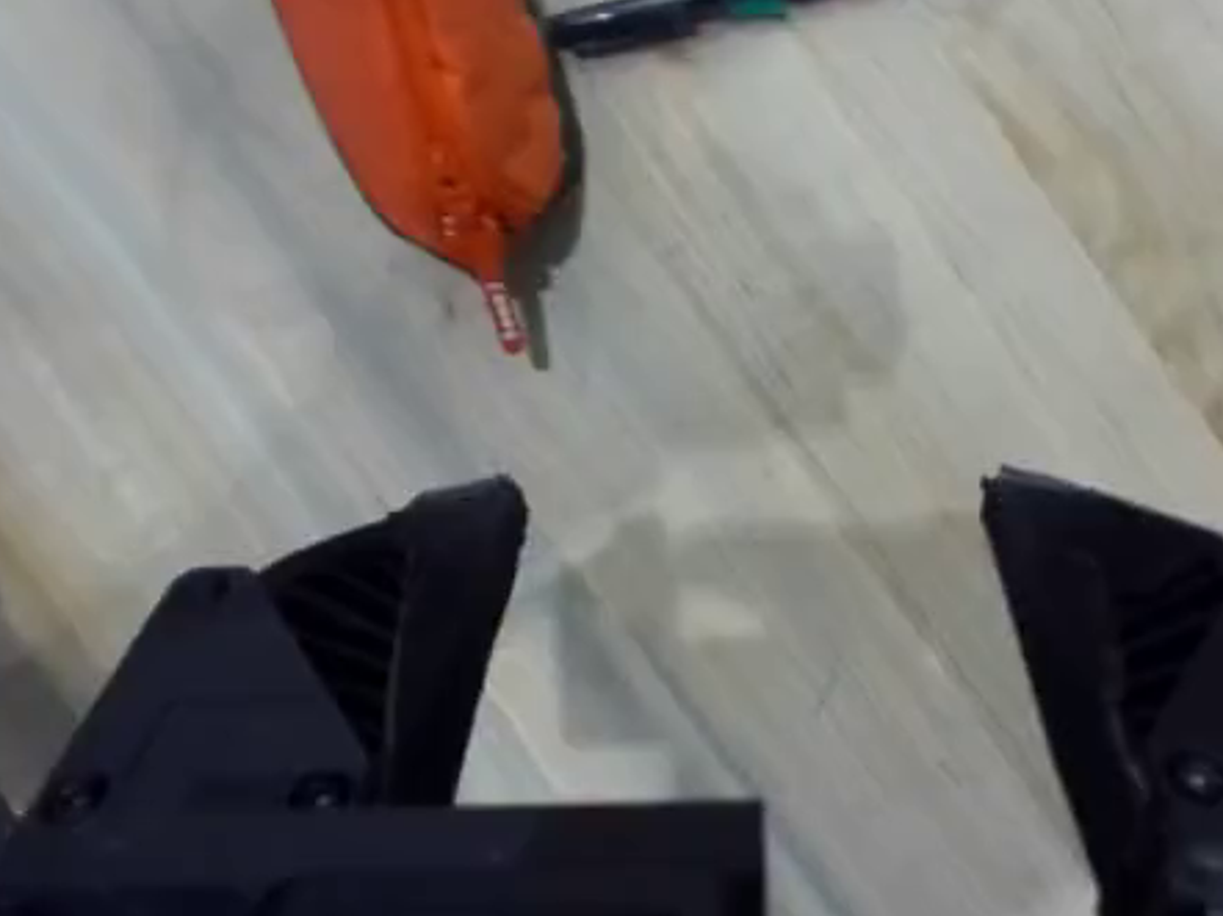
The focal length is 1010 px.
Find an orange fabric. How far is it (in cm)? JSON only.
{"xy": [408, 20], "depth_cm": 29.6}
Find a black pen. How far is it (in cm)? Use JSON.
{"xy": [654, 17], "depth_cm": 37.7}
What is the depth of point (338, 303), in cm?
37.8
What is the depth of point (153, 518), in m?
0.38
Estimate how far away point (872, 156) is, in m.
0.39
